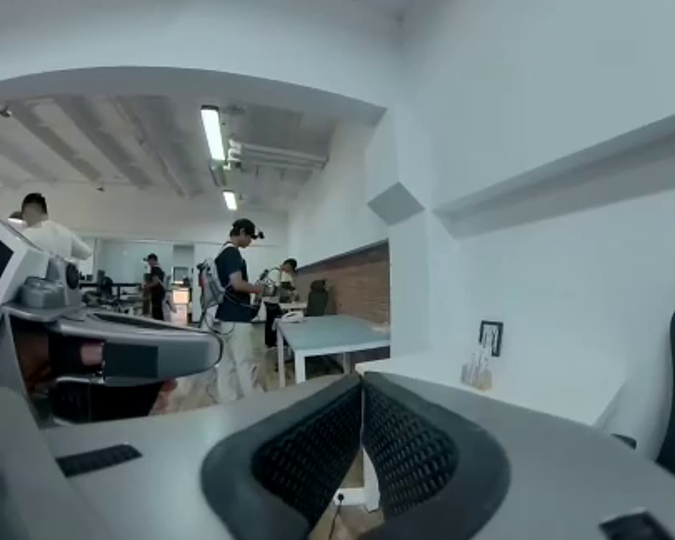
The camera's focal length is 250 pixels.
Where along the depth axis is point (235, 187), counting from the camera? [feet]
14.3
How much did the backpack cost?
The photo can't show what the backpack cost.
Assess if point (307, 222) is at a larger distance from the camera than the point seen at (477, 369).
yes
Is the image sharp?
No, it looks somewhat soft, especially in the background.
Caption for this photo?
People working in a white-walled workshop
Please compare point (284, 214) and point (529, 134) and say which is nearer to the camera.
point (529, 134)
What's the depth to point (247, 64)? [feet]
3.6
